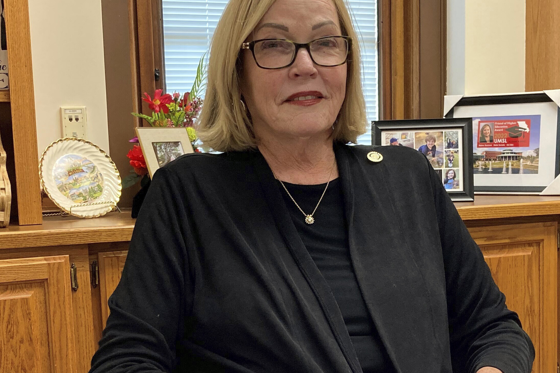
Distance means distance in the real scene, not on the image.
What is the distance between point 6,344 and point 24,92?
663 mm

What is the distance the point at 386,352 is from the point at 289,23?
2.01 ft

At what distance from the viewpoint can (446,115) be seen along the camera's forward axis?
259 centimetres

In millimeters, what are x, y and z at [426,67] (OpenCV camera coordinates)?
(556, -450, 2808)

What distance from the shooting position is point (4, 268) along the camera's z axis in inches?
73.7

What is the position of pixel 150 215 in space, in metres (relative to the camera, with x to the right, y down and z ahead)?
(-0.22, 0.05, 1.27)

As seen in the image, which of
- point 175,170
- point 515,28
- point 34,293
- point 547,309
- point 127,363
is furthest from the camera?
point 515,28

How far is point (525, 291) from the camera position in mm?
2234

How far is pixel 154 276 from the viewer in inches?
47.4

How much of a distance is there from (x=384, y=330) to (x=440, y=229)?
288 millimetres

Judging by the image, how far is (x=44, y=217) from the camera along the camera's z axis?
221 cm

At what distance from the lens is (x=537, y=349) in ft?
7.39

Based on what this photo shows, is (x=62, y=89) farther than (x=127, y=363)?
Yes

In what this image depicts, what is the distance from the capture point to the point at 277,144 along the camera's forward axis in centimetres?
143

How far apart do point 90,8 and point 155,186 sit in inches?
48.7

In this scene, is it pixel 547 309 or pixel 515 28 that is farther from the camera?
pixel 515 28

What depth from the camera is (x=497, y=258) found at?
2204 mm

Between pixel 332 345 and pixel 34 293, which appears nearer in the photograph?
pixel 332 345

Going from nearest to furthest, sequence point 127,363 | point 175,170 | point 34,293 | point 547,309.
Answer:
point 127,363
point 175,170
point 34,293
point 547,309

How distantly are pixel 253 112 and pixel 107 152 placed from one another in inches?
42.4

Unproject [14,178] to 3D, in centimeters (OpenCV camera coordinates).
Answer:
(-79, -2, 228)

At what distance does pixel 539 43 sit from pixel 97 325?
183 cm

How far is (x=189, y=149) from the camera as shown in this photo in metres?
2.18
